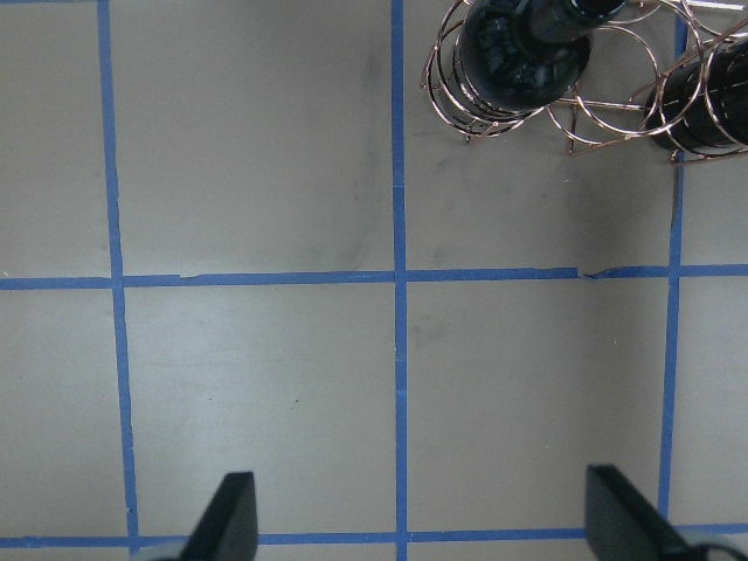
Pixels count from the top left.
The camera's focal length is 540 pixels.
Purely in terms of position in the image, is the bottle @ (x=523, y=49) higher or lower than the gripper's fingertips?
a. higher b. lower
a

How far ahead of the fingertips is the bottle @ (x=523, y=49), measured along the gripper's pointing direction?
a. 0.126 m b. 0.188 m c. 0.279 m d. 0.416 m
a

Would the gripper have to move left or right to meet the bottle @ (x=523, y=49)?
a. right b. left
a

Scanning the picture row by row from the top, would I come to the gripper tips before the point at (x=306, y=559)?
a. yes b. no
a

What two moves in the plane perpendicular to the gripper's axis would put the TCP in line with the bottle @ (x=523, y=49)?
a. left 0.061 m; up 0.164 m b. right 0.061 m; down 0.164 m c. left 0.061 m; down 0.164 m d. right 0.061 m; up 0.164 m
d

